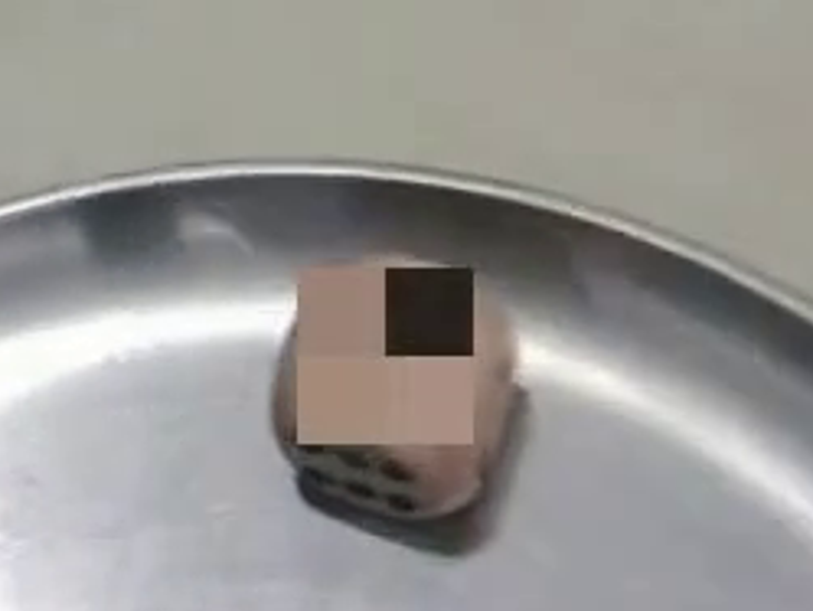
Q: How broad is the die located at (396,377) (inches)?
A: 1.4
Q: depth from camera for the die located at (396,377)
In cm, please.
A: 22.4
